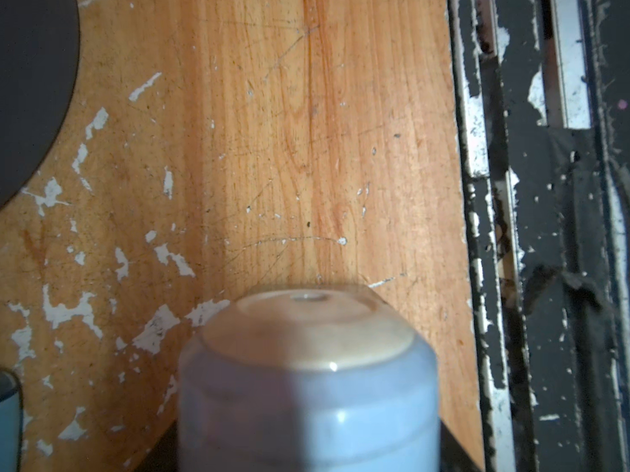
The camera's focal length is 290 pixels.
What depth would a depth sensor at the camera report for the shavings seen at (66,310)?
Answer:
0.131 meters.
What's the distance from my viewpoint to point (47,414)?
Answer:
0.130 meters.
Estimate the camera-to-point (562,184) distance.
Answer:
0.136 meters.
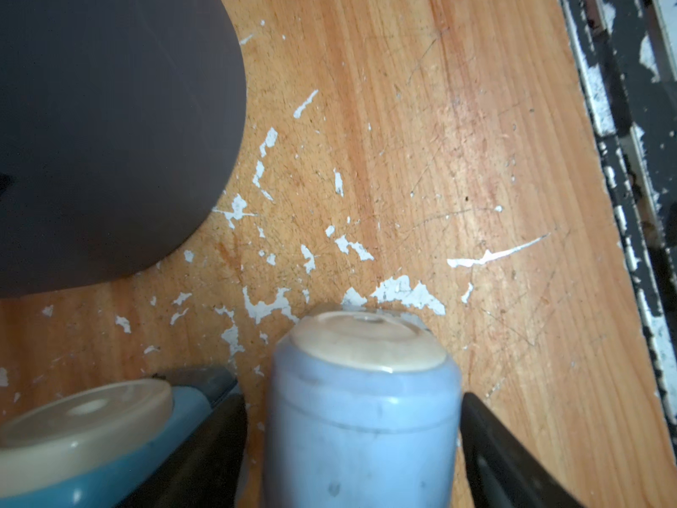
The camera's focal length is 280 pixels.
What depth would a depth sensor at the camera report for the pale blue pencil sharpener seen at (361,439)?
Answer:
0.070 meters.
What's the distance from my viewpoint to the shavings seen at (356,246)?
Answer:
0.152 meters.
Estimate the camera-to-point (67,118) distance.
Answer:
0.073 meters.
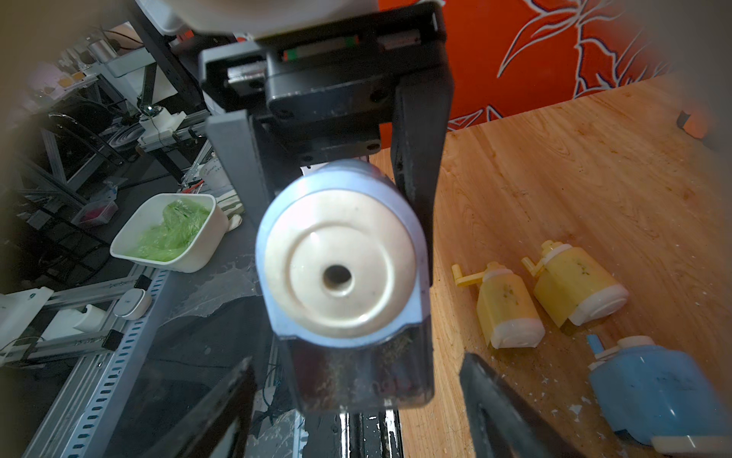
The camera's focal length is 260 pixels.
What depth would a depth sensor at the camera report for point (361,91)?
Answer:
0.095 meters.
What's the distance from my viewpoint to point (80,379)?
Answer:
0.452 meters.
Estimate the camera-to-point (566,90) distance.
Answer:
0.616 meters.
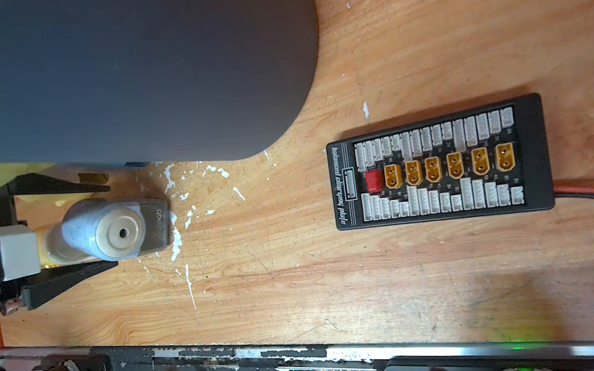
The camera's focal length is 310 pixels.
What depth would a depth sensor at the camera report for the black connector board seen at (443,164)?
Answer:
0.217 meters.
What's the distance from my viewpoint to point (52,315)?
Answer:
0.530 meters.
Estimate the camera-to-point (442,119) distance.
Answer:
0.219 meters.
